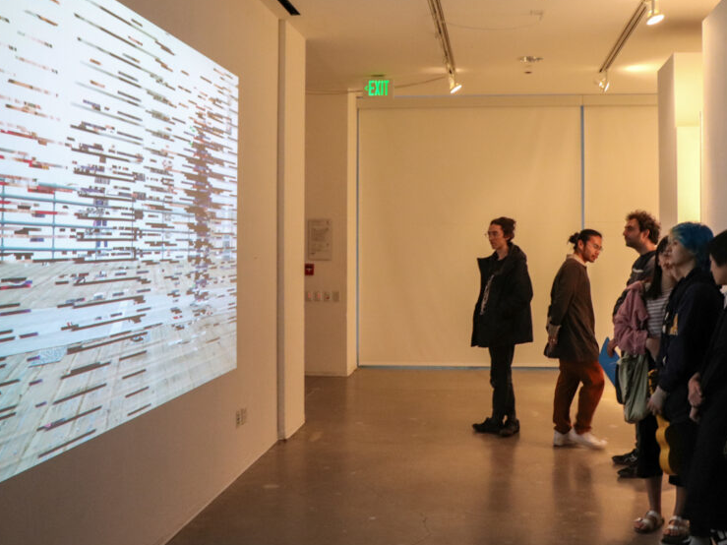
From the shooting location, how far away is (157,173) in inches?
153

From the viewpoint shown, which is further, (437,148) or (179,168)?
(437,148)

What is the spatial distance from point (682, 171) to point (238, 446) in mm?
4143

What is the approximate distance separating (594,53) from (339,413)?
160 inches

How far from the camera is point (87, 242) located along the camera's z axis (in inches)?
125

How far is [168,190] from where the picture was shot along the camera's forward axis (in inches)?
159

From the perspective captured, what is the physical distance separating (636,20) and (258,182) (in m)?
3.20

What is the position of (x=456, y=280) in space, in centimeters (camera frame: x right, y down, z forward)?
(115, 10, 986)

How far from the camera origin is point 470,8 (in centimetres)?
595

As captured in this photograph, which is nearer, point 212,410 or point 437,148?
point 212,410

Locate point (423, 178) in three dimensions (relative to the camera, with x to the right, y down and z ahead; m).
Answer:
(0.74, -1.16, 9.91)

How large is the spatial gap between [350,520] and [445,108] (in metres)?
6.52

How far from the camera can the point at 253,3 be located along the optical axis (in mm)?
5530

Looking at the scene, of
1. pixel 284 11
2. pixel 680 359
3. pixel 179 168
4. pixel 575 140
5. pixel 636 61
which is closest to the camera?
pixel 680 359

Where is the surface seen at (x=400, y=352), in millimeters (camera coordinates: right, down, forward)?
(462, 985, 9918)

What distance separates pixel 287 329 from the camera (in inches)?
240

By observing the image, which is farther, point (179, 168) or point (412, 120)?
point (412, 120)

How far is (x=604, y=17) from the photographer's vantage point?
6144 millimetres

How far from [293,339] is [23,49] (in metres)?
3.82

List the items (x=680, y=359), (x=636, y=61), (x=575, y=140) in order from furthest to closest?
(x=575, y=140) > (x=636, y=61) > (x=680, y=359)

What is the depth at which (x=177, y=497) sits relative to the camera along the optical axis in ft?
13.8

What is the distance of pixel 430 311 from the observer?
9.89m

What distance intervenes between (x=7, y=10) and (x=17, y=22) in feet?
0.19
